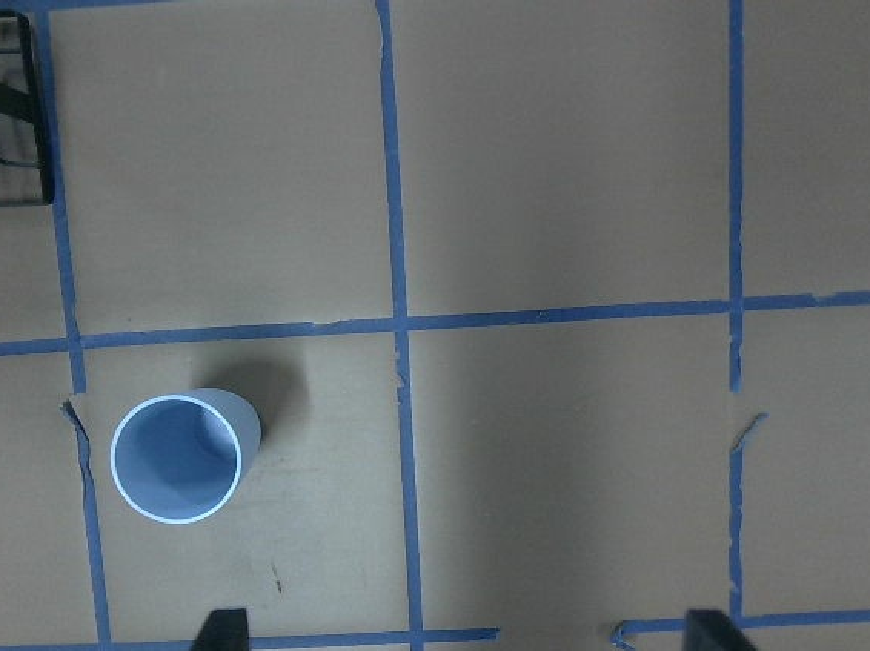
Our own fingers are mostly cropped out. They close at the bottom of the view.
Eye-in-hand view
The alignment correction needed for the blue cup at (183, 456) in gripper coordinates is 17.2cm left and 4.2cm down.
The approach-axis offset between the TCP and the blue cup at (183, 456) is 34.9cm.
